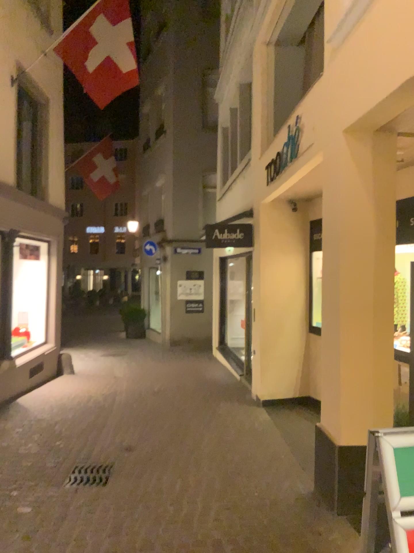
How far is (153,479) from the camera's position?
393 centimetres

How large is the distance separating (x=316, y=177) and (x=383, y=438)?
314 centimetres

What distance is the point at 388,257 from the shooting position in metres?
3.26

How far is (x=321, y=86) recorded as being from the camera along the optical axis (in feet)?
12.3

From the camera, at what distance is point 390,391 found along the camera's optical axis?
3.33 metres

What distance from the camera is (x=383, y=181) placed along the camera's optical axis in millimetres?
3260

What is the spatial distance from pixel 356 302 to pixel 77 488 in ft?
8.81

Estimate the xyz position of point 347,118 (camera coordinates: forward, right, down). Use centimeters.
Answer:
(303, 92, -99)

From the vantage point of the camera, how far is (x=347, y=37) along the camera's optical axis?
314 cm

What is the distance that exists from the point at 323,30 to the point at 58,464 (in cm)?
445

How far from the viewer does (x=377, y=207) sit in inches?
128

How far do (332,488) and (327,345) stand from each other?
105 centimetres

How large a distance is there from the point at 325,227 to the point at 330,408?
4.40ft

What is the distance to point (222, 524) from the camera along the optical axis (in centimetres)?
309

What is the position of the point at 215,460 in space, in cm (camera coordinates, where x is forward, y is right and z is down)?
(436, 9, 178)

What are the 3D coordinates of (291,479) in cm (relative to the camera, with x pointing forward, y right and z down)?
(387, 71, 174)

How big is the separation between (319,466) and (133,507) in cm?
144

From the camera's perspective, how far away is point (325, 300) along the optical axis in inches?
132
